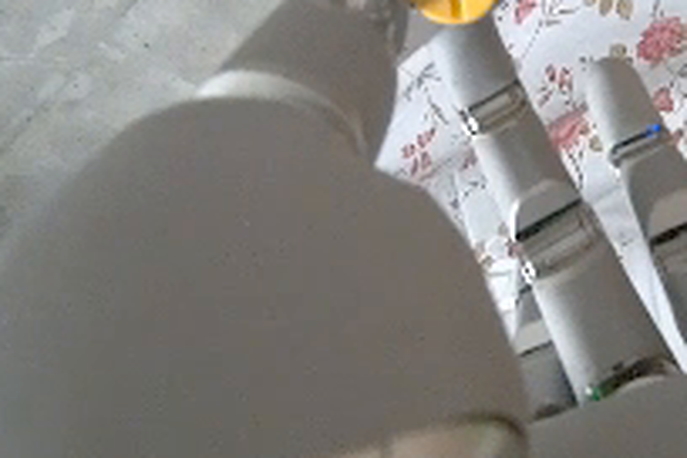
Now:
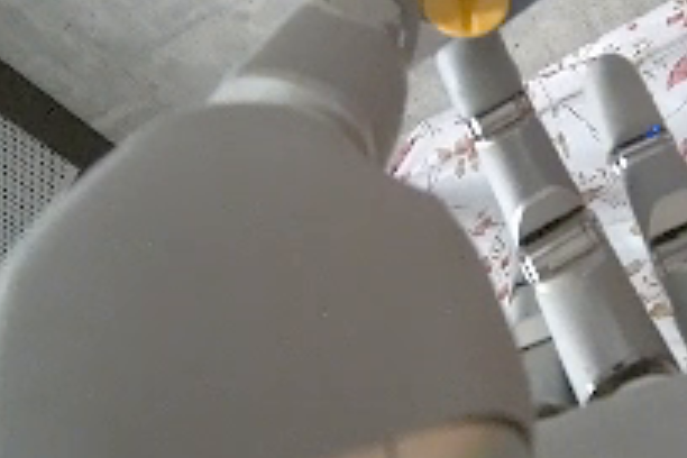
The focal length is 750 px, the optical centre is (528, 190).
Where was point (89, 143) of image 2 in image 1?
out of view
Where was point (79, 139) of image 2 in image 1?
out of view
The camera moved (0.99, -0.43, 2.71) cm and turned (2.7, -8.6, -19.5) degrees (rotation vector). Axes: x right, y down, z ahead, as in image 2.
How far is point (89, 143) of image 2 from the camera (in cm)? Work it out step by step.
In image 1: out of view, so can't triangulate
Estimated depth ≈ 135.3 cm
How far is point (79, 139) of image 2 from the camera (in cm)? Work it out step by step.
In image 1: out of view, so can't triangulate
Estimated depth ≈ 133.9 cm
